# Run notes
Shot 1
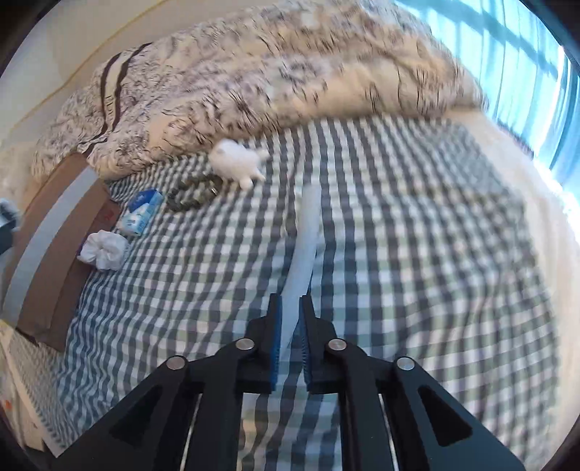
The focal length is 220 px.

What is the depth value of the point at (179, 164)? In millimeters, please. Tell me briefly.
Roughly 335 millimeters.
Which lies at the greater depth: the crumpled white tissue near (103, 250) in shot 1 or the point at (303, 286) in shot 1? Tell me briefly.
Farther: the crumpled white tissue near (103, 250) in shot 1
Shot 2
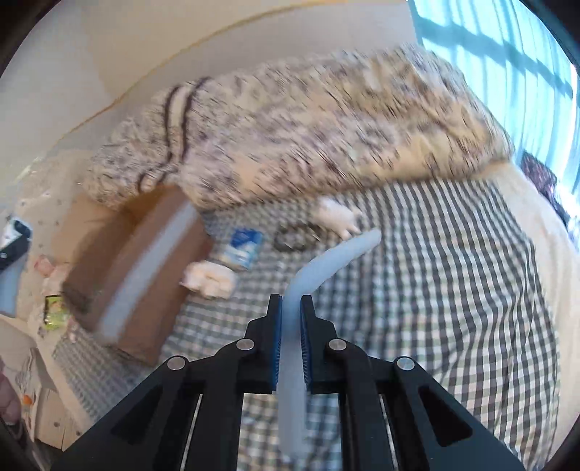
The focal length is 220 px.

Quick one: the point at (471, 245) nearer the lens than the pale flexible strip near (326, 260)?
Nope.
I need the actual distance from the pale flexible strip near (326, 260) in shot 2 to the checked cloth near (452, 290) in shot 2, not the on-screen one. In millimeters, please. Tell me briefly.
About 212 millimeters.
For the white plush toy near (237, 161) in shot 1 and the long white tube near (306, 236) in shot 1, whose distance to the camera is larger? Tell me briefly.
That would be the white plush toy.
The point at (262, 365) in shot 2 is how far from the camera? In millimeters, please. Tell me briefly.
Maybe 67 millimeters.
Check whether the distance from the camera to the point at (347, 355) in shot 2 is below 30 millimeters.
Nope.
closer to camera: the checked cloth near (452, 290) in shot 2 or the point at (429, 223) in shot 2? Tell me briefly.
That would be the checked cloth near (452, 290) in shot 2.
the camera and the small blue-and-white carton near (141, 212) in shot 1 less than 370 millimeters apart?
Yep.
